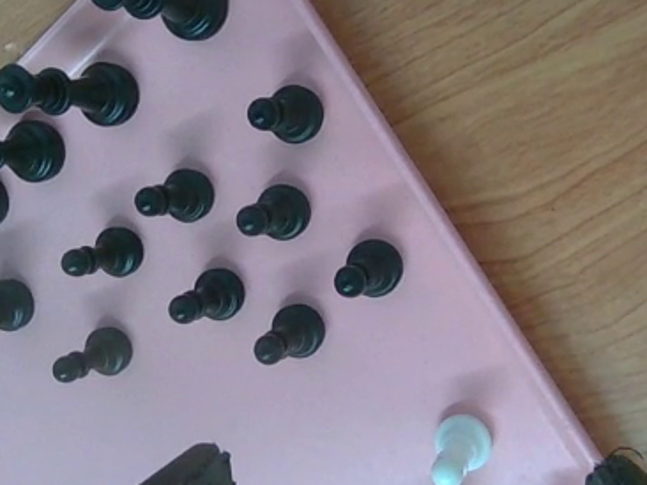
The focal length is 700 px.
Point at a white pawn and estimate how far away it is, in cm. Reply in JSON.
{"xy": [464, 441], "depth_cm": 18.7}
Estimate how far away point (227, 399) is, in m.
0.216
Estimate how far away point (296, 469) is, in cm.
21.3
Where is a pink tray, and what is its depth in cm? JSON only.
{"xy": [15, 454], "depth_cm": 24.8}
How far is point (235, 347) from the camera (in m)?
0.212
